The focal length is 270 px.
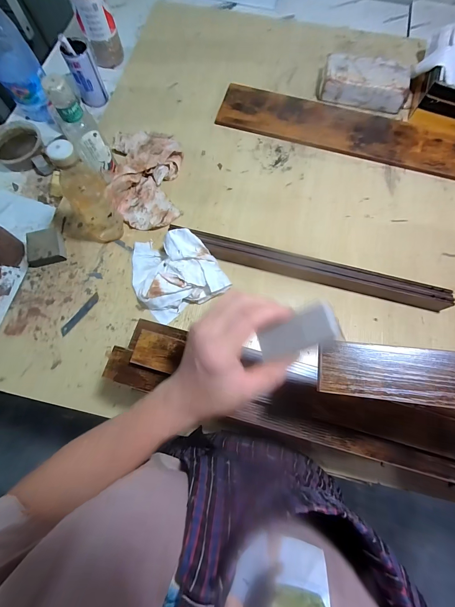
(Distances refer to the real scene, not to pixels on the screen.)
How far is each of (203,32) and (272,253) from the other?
0.764 meters

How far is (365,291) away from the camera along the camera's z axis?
530mm

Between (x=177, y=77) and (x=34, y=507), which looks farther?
(x=177, y=77)

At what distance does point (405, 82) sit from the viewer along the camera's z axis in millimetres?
663

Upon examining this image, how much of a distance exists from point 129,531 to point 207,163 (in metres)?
0.679

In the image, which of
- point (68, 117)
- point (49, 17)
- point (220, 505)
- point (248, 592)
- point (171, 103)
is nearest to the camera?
point (248, 592)

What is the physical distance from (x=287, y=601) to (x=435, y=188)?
0.800m

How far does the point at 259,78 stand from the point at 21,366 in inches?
35.56

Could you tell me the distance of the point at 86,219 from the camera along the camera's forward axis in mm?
492

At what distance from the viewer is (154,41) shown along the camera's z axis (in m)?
0.796

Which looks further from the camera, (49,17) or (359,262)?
(49,17)

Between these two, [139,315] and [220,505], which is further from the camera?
[139,315]

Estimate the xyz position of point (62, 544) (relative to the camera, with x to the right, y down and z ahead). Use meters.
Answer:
(-0.115, 0.169, 0.190)

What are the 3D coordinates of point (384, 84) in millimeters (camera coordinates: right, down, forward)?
(383, -534, 659)

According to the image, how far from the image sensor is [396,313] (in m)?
0.546

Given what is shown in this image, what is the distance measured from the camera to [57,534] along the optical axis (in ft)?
0.648

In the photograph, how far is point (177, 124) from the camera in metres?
0.680

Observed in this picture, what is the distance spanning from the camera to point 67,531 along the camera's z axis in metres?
0.199

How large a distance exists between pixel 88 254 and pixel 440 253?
0.768 m

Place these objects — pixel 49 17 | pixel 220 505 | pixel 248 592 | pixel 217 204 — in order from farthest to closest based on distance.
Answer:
pixel 49 17
pixel 217 204
pixel 220 505
pixel 248 592

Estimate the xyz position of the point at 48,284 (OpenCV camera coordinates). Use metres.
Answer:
(-0.365, -0.040, 0.553)

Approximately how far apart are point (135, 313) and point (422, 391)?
0.475 meters

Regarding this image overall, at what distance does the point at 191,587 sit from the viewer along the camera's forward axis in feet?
0.540
